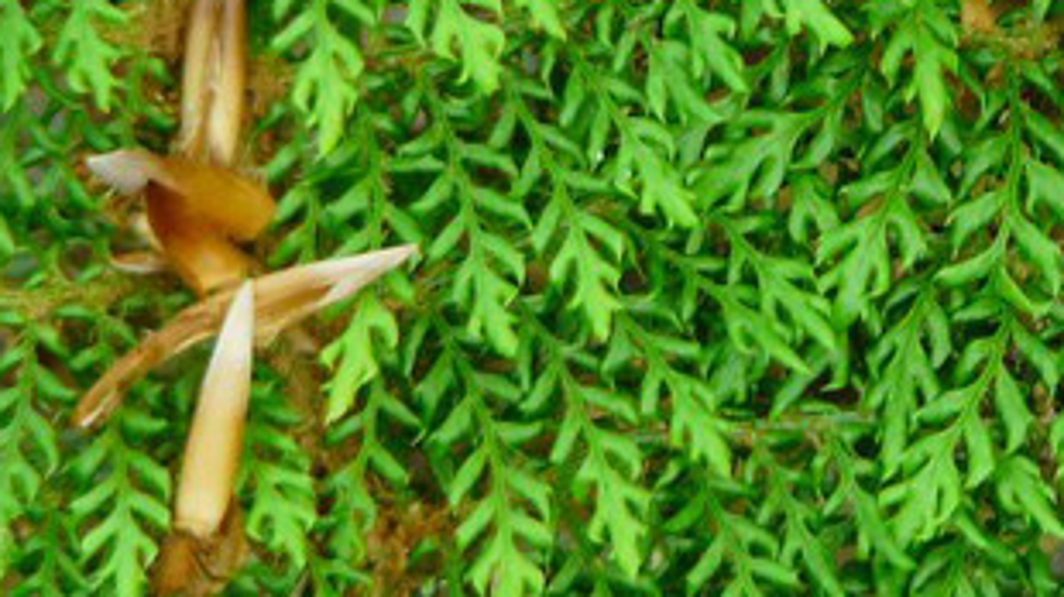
From this vantage point, how far off is the brown dried leaf at [190, 186]? (Unit: cm) Roughly is fine. Format: JSON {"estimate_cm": 21}
What depth would a depth sensor at the camera report for the pale tan leaf fragment at [211, 310]? (Unit: cm) Roughly is fine. Format: JSON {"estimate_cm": 22}
Give me a length estimate for the brown dried leaf at [190, 186]. (Unit: cm) Roughly is fine. Format: JSON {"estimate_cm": 1}
